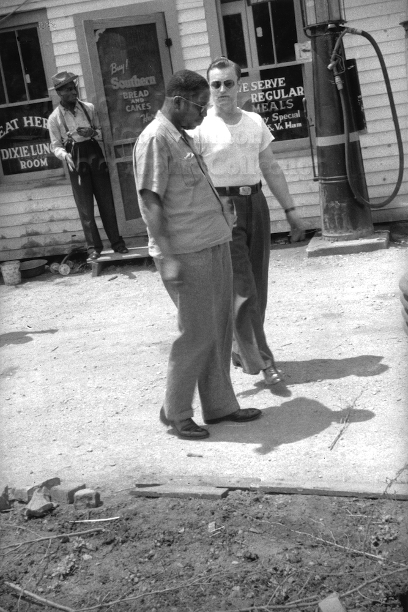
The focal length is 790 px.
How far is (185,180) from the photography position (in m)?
4.23

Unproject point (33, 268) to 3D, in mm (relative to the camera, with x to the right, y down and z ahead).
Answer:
(-2060, -448, 9609)

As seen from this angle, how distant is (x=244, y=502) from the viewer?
11.9 feet

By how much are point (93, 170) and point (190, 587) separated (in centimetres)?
677

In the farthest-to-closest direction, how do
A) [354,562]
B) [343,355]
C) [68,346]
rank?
[68,346] > [343,355] > [354,562]

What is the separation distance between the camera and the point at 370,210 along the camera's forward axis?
9.20 metres

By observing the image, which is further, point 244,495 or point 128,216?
point 128,216

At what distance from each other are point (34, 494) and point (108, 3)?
273 inches

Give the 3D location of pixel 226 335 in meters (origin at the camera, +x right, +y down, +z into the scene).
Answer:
(0.13, 0.17, 4.55)

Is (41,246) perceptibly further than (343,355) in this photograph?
Yes

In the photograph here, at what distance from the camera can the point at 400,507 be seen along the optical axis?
341 cm

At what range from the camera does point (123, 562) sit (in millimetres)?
3244

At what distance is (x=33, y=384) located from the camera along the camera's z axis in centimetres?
591

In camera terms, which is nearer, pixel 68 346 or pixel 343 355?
pixel 343 355

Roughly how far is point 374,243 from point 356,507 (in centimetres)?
523

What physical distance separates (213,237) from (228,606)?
2058 millimetres

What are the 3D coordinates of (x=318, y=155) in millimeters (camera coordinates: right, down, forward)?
(1213, -1593, 8414)

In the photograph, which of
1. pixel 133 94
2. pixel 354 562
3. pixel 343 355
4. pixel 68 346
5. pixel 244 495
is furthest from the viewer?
pixel 133 94

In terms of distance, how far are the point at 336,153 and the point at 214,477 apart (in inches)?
203

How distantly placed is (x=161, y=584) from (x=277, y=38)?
24.3 ft

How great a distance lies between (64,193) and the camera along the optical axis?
31.9ft

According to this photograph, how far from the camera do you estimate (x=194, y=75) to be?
4.16 metres

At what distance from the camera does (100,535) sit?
348 centimetres
